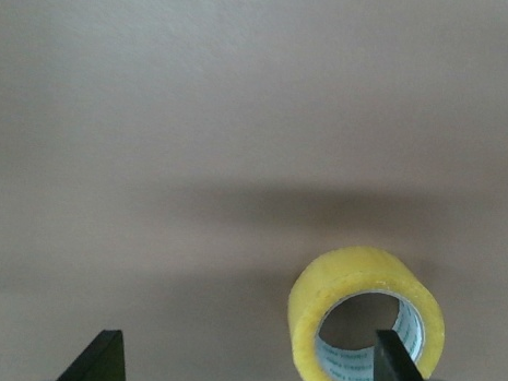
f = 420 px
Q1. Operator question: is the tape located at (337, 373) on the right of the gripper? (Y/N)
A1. Y.

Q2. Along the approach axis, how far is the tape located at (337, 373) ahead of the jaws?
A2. 14.0 cm.

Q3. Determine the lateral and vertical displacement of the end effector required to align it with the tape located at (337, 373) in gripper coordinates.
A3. Right 5.5 cm, then down 9.4 cm.

